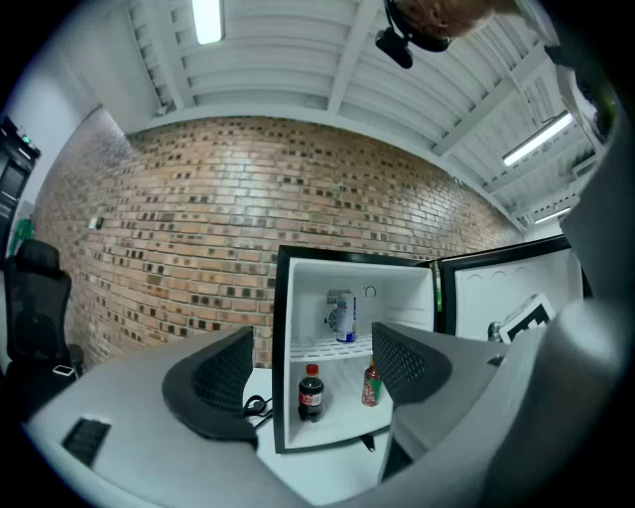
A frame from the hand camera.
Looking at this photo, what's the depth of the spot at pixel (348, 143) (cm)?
107.8 centimetres
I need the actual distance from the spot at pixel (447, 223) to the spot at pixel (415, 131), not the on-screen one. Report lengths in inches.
50.2 inches
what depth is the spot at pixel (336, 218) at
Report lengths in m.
0.874 metres
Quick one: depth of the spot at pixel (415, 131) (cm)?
137.3 centimetres
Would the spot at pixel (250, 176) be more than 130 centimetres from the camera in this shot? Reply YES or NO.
NO
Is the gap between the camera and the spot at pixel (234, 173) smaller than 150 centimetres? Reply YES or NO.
YES
